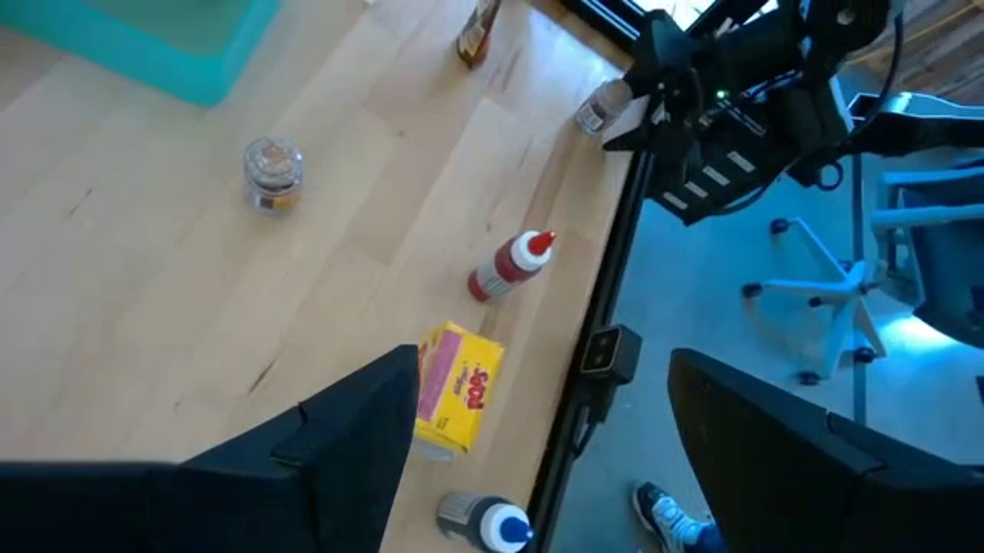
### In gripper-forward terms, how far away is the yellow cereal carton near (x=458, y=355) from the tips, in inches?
6.4 in

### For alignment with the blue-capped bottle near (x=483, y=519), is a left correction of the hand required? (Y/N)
Y

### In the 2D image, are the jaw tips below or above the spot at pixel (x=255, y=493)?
Above

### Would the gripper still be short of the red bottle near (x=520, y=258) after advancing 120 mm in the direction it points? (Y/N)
Y

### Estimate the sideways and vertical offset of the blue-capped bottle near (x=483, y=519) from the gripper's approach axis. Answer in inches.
Left by 0.7 in / down by 7.4 in

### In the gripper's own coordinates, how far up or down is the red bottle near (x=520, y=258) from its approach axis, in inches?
Down by 2.2 in

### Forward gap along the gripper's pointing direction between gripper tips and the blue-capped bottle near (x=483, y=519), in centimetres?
14.1 cm

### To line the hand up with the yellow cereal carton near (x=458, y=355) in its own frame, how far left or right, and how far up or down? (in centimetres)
Left by 3.3 cm / down by 8.4 cm

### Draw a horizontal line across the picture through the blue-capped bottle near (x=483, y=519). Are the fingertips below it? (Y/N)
N

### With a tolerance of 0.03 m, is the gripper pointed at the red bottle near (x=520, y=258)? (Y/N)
N

